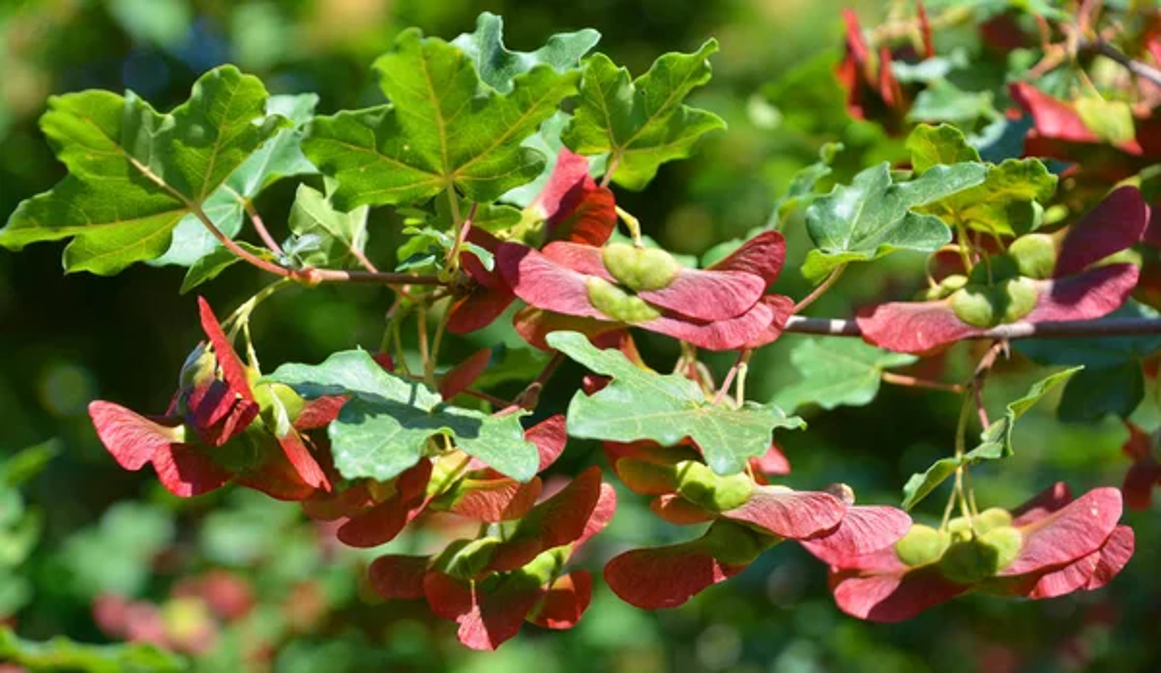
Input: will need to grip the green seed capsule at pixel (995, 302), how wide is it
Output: 0.6 cm.
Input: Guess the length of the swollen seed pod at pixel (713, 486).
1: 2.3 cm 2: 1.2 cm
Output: 2
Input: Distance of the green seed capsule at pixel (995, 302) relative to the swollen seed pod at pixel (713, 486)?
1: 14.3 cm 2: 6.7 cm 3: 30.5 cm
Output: 2
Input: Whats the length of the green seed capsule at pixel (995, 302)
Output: 1.5 cm.
